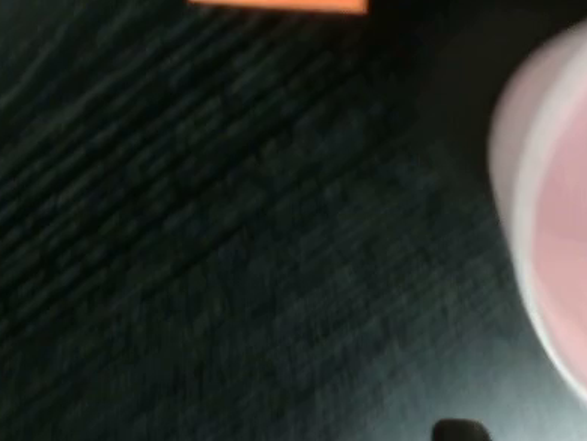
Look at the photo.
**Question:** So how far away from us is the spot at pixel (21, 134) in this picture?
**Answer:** 227 mm

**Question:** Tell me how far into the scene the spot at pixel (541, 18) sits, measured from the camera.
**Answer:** 215 mm

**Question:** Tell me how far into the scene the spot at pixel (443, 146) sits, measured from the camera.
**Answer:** 225 mm

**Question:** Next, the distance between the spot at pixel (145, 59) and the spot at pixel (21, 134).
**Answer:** 35 mm

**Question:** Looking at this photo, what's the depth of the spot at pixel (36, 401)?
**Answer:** 236 mm

